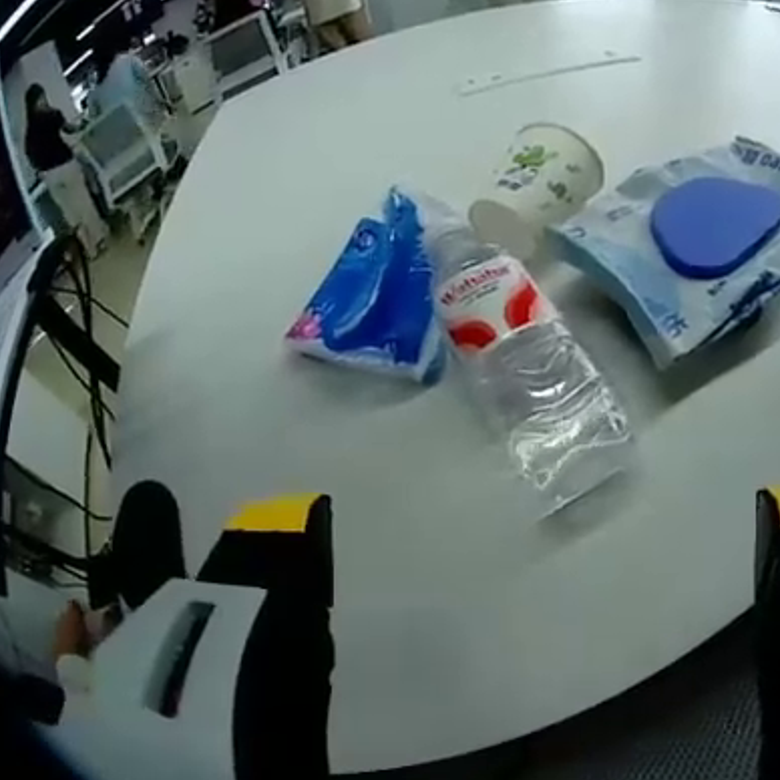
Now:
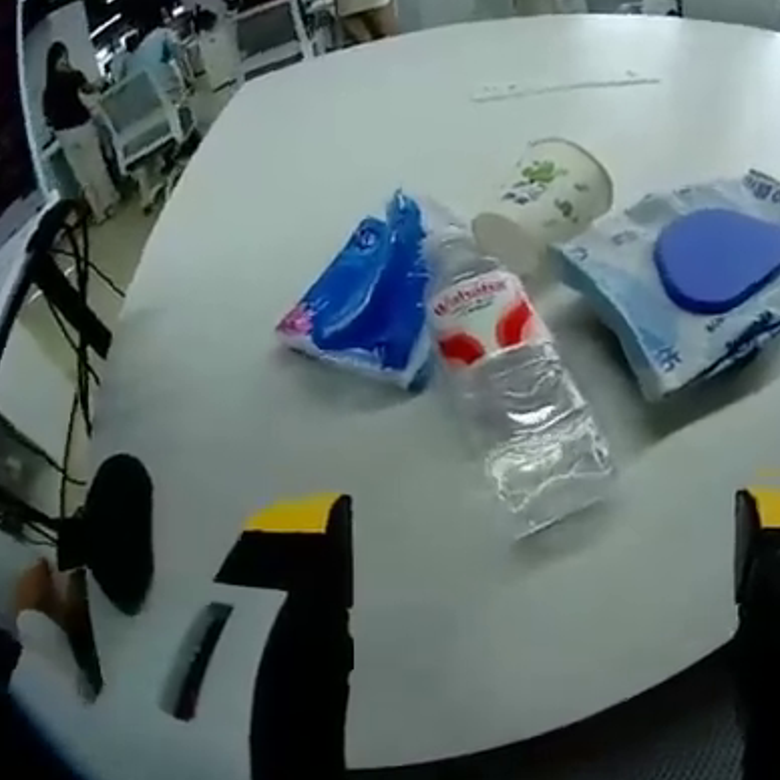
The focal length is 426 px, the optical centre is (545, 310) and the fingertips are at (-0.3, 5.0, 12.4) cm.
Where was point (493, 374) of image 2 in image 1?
[505, 357]
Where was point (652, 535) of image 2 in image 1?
[674, 501]
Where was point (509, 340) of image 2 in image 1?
[518, 321]
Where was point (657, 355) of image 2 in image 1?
[663, 322]
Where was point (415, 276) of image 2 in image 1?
[417, 271]
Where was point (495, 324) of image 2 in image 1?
[503, 307]
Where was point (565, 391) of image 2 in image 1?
[579, 364]
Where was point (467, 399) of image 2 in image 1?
[482, 384]
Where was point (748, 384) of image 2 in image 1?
[754, 344]
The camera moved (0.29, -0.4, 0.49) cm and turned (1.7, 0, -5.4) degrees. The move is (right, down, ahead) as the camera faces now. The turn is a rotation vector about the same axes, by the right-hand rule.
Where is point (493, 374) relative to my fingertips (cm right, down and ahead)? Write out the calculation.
Same point in image 1: (505, 357)
Lens distortion: too large to triangulate
Depth by eye ≈ 17.7 cm
Right of the camera = (x - centre x) · depth / focal length = (493 - 545) · 17.7 / 426 = -2.2 cm
Down from the camera = (y - centre y) · depth / focal length = (374 - 310) · 17.7 / 426 = 2.7 cm
From the fingertips = (right, down, depth) - fingertips = (-2.2, 2.7, 17.7) - (-0.3, 5.0, 12.4) = (-1.9, -2.3, 5.3) cm
Would the fingertips close on that exact spot? no
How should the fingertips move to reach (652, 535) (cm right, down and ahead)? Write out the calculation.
Same point in image 1: (674, 501)
Lens distortion: too large to triangulate
Depth by eye ≈ 17.7 cm
Right of the camera ≈ 5.1 cm
Down from the camera ≈ 10.7 cm
From the fingertips = (right, down, depth) - fingertips = (5.1, 10.7, 17.7) - (-0.3, 5.0, 12.4) = (5.4, 5.7, 5.3) cm
Would the fingertips close on that exact spot? no
